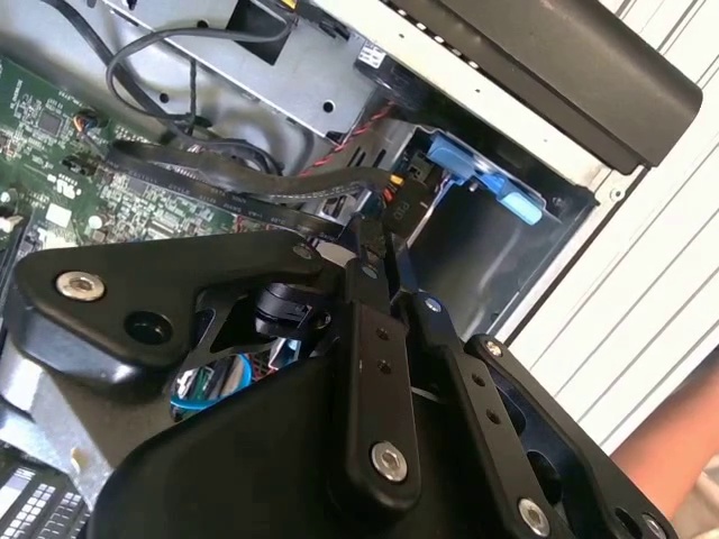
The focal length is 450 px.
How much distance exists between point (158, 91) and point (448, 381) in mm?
266

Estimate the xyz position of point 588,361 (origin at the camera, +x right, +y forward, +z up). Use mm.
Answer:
(198, 380, -80)

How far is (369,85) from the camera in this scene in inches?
7.73

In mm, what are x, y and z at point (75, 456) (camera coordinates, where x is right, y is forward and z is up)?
(-41, 63, -27)

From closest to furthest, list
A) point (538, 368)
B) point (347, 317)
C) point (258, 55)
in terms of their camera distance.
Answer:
point (347, 317) < point (258, 55) < point (538, 368)

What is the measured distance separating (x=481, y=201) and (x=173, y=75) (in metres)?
0.200

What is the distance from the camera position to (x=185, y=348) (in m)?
0.070

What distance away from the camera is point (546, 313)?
0.361 meters

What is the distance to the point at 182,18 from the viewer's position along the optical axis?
182mm

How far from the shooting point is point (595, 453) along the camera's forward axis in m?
0.091

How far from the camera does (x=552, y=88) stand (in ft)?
0.448

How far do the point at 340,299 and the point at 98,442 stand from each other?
2.30 inches

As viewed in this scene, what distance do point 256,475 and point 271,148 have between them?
0.255 m

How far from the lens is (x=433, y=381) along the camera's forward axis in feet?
0.328

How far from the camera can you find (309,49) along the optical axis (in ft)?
0.621

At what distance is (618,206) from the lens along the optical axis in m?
0.153

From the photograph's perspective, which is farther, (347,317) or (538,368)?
(538,368)

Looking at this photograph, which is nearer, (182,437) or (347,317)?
(182,437)

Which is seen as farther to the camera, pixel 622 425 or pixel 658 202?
pixel 622 425

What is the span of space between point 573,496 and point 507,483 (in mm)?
28

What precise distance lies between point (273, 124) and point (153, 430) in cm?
24.8

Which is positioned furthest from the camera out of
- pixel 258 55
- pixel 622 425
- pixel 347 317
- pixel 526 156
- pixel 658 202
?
pixel 622 425

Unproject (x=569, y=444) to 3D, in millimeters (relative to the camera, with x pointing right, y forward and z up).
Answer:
(44, 91, -36)
